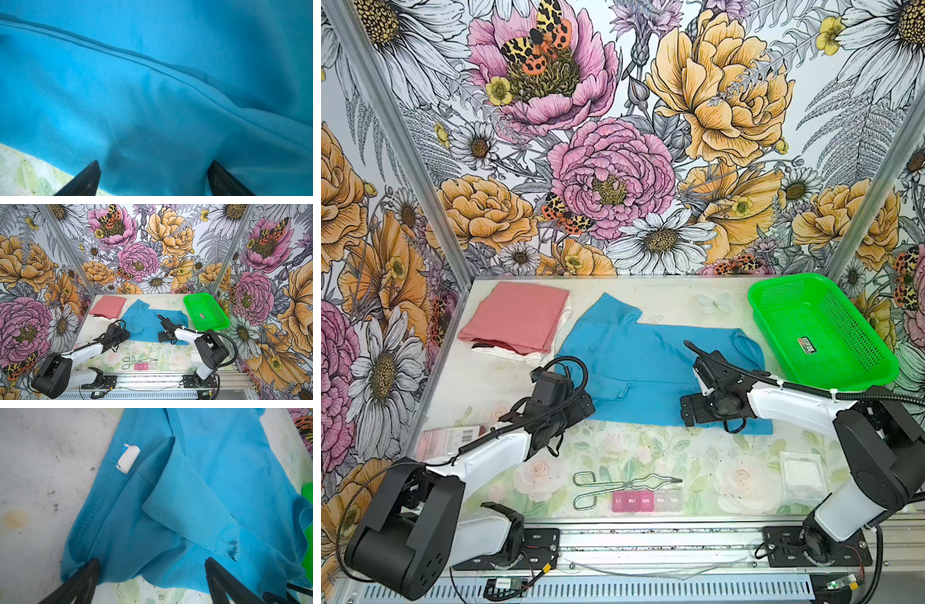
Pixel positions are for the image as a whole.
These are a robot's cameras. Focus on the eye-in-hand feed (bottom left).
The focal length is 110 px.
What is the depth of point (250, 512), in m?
0.209
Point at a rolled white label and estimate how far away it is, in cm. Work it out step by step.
Location: (129, 458)
Edges: (122, 472), (132, 445)
Size in the image = √((132 − 122)² + (472 − 445)²) = 29 px
Real size ≈ 2.8 cm
Distance = focal length × real size ÷ size in the image = 110 × 2.8 ÷ 29 = 10.6 cm
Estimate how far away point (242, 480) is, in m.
0.201
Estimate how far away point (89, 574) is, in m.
0.082
